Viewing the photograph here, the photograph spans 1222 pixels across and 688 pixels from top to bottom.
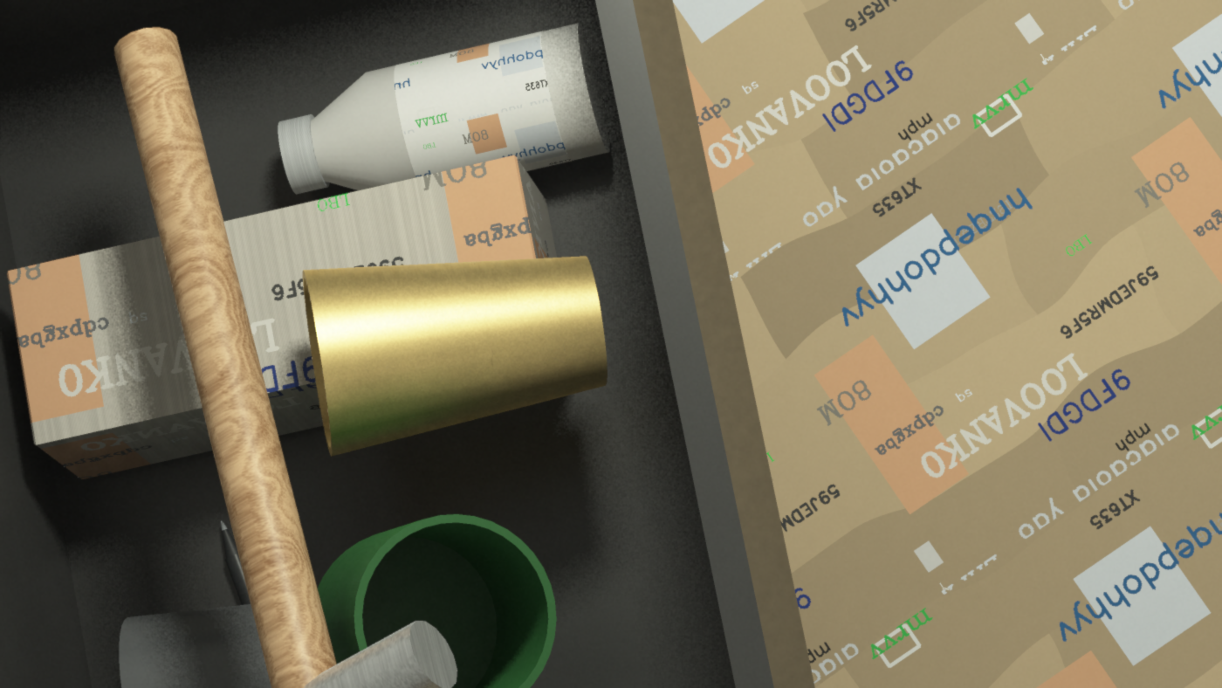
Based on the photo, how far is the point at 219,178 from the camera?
199.6 cm

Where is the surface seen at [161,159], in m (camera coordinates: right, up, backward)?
(-0.171, 0.070, -1.852)

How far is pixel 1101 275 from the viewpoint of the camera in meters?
1.939

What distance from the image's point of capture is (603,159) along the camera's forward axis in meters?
1.973

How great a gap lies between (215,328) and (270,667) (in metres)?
0.137

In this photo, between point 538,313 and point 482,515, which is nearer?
point 538,313

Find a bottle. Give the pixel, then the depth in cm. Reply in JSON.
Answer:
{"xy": [455, 114], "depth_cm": 193.1}

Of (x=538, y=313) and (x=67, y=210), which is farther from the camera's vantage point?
(x=67, y=210)

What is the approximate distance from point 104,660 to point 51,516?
62mm

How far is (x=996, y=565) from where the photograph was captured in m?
1.927

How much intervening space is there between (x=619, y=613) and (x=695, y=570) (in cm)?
3.5

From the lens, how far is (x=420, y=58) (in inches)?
78.39

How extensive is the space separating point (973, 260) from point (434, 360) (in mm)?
246

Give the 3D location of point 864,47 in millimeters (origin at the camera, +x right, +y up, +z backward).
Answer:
(102, 119, -1968)

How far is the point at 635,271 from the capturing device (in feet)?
6.444

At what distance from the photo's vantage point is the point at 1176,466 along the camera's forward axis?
192.3 cm

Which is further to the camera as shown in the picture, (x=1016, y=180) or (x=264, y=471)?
(x=1016, y=180)

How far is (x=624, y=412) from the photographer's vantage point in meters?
1.956
